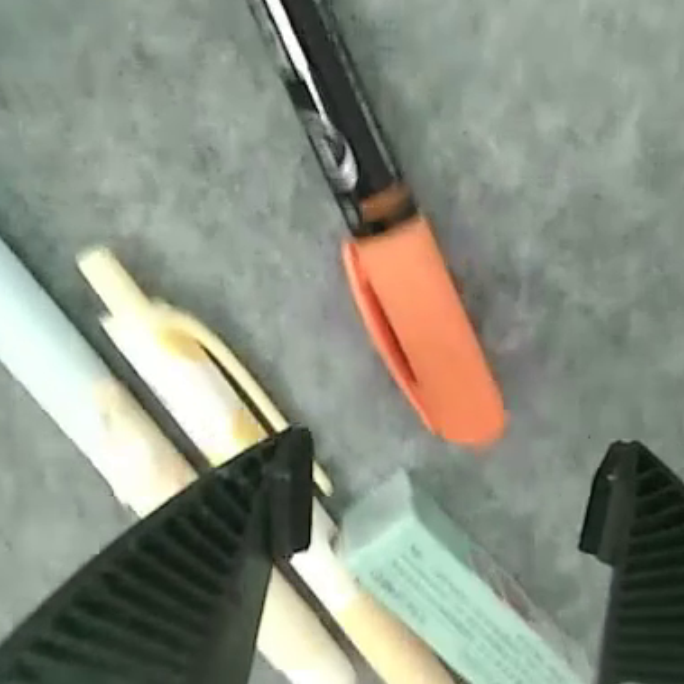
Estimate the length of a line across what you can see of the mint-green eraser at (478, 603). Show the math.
Actual size ≈ 1.9 cm
Endpoints: (433, 649), (506, 576)
Size in the image = √((506 − 433)² + (649 − 576)²) = 103 px
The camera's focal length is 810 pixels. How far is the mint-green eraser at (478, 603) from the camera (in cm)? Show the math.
Depth = focal length × actual size / size in the image = 810 × 1.9 / 103 = 14.9 cm
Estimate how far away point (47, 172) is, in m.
0.13
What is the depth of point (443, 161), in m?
0.13
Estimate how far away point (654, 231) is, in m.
0.13
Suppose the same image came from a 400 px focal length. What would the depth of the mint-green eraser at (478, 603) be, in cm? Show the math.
Depth = focal length × actual size / size in the image = 400 × 1.9 / 103 = 7.4 cm
